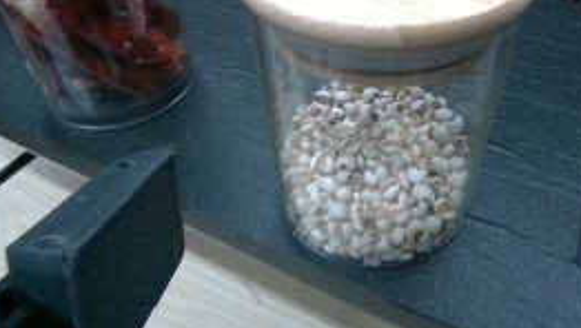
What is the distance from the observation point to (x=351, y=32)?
92 millimetres

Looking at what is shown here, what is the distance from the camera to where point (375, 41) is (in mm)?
91

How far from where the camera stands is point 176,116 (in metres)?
0.201

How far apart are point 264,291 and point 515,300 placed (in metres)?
0.269

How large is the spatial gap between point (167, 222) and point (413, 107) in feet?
0.185

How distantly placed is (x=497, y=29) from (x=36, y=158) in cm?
50.5

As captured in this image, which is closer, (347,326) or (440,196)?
(440,196)

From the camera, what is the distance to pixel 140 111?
19.7cm

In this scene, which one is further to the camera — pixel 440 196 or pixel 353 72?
pixel 440 196

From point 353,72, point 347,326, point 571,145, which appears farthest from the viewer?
point 347,326

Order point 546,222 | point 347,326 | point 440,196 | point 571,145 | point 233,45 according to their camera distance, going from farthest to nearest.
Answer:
point 347,326
point 233,45
point 571,145
point 546,222
point 440,196

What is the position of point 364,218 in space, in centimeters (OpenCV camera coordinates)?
(2.1, 1.5, 13.2)

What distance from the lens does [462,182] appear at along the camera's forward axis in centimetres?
12.9

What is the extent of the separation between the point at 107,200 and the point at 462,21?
0.233 feet

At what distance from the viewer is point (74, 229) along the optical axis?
0.067 m

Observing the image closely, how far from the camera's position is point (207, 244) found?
41.8 centimetres

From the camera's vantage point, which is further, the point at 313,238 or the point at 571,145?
the point at 571,145

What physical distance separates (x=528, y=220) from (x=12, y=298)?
0.142 metres

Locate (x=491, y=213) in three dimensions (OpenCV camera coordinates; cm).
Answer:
(6.7, 1.7, 15.5)

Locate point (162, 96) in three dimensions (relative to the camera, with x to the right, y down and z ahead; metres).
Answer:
(-0.051, -0.028, 0.200)

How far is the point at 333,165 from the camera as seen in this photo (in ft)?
0.401

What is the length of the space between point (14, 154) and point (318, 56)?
0.500 meters

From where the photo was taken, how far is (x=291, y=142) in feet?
0.417
